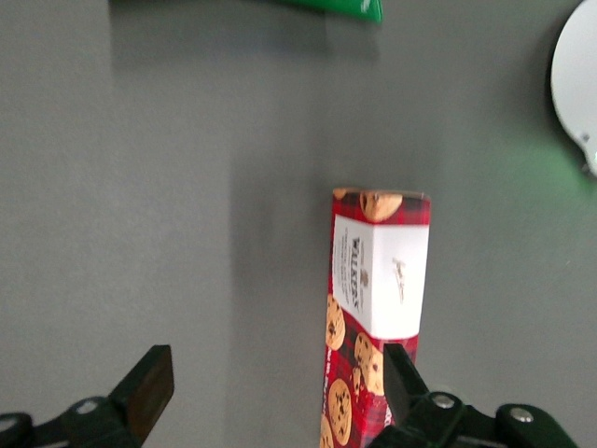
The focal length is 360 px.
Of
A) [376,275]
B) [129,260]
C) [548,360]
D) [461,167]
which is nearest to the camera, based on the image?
[376,275]

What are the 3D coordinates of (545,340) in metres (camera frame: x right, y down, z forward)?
(0.253, 0.115, 0.373)

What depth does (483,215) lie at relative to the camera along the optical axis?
339 mm

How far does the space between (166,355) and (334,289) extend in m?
0.177

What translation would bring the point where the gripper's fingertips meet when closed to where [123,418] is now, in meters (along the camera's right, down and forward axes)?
(-0.042, 0.005, -0.054)

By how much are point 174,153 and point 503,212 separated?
30.0 centimetres

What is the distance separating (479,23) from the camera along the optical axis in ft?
1.019

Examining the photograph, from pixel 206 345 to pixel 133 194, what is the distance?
13.5 cm

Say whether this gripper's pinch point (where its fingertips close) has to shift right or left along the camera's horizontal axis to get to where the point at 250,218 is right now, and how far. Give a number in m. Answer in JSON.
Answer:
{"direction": "left", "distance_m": 0.029}

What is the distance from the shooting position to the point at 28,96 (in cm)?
24.8

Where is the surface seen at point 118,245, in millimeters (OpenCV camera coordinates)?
(-140, 13, 275)

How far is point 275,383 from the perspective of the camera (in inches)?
12.43

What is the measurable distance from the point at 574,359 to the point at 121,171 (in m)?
0.477

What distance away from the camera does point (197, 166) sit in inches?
11.00

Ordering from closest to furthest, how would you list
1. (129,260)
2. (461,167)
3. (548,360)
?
(129,260), (461,167), (548,360)

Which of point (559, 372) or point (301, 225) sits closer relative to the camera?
point (301, 225)

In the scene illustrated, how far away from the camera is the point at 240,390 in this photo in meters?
0.310

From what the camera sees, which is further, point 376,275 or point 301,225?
point 301,225

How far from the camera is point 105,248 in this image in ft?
0.898

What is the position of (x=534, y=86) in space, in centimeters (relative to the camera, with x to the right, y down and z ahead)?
(21.4, -13.1, 33.0)

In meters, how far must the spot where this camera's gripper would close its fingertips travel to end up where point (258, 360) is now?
0.161

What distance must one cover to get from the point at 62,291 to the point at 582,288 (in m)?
0.485

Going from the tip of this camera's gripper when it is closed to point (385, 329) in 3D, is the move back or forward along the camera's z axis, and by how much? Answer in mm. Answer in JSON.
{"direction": "forward", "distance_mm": 73}

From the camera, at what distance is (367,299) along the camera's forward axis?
0.784ft

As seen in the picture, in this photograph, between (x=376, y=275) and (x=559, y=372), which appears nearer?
(x=376, y=275)

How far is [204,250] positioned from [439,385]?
0.260 meters

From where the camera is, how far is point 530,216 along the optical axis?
1.149 feet
